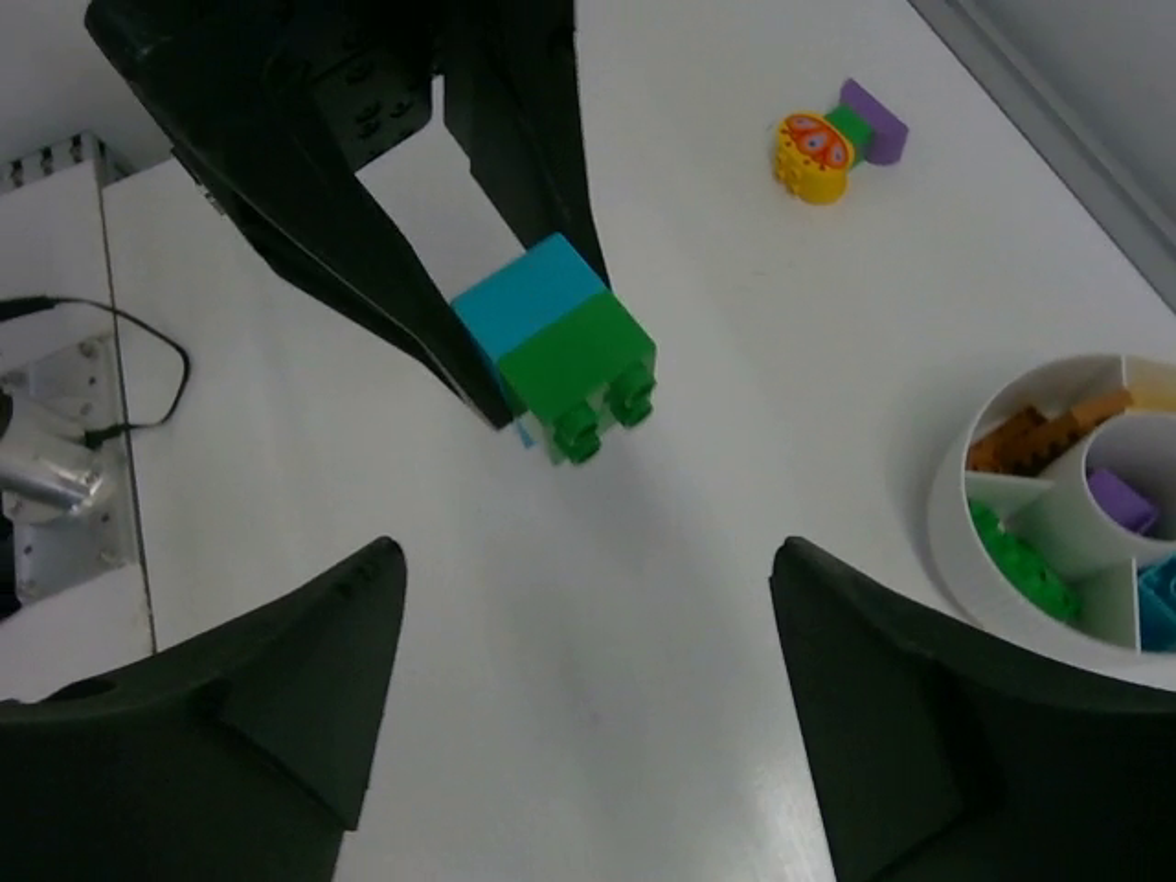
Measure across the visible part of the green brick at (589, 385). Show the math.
Physical size: about 2.9 cm
Edges: (548, 325), (615, 422)
Size in pixels = sqrt((615 - 548)^2 + (422 - 325)^2) = 118 px
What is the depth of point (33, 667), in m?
0.482
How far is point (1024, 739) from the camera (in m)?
0.064
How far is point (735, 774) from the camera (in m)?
0.396
